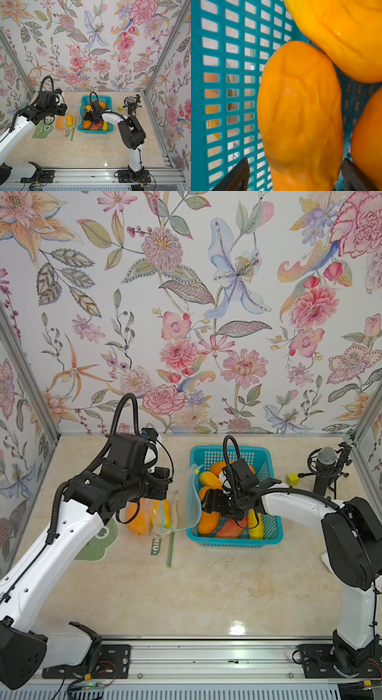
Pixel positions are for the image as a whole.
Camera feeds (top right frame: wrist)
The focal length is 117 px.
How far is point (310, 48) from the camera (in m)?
0.08
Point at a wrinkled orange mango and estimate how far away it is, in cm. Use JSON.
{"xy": [300, 112], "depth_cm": 7.3}
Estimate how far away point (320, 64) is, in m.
0.07
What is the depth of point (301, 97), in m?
0.07
